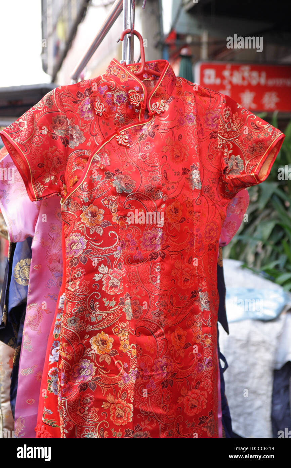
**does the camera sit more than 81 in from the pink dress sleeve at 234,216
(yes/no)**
no

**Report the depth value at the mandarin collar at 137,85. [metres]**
It's roughly 1.084 m from the lens.

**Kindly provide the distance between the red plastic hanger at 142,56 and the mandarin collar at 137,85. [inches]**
About 2.3 in.

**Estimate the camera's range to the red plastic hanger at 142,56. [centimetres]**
Depth: 109.4 cm.

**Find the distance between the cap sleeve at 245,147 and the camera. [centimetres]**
The camera is 112.3 cm from the cap sleeve at 245,147.

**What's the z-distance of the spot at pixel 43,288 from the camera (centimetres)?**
About 113.9 cm.

